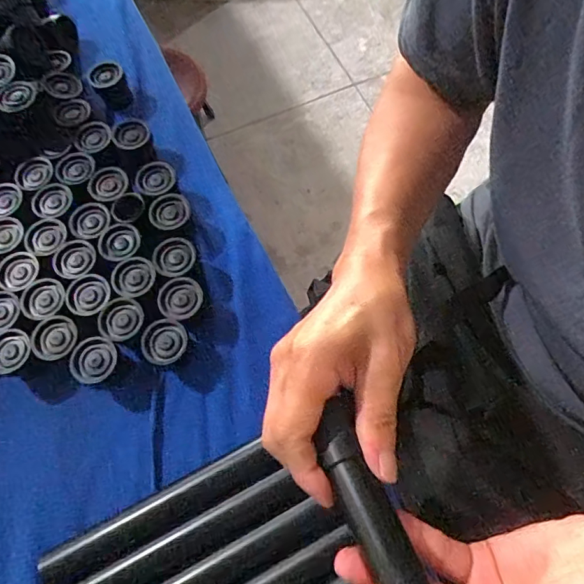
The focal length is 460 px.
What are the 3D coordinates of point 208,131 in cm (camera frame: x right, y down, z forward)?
(-22.1, -42.3, 119.8)

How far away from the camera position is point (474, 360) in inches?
16.03

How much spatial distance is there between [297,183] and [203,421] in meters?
0.946

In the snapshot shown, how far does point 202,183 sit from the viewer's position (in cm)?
42.2

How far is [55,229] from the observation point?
0.382 metres

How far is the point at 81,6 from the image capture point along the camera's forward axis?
1.562 ft

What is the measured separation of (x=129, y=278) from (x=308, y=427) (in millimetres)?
208

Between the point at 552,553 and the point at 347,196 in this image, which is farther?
the point at 347,196

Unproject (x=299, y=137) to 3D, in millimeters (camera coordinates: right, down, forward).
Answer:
(20, -430, 1265)

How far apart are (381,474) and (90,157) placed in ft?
1.166

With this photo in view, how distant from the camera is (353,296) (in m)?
0.264

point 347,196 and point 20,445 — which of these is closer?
point 20,445

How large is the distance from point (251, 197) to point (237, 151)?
140 mm

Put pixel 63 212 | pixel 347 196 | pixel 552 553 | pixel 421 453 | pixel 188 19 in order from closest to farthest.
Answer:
1. pixel 552 553
2. pixel 63 212
3. pixel 421 453
4. pixel 347 196
5. pixel 188 19

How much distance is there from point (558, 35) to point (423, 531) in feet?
0.860

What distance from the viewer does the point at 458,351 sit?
1.351 ft

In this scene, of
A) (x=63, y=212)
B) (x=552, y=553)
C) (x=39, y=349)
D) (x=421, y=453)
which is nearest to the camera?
(x=552, y=553)

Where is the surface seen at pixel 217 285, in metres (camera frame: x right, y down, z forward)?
(-0.064, -0.005, 0.389)

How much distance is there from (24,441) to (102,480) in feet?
0.229

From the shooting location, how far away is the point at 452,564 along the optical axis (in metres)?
0.232

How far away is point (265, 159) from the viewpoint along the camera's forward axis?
4.011 ft

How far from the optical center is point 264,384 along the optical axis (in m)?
0.369
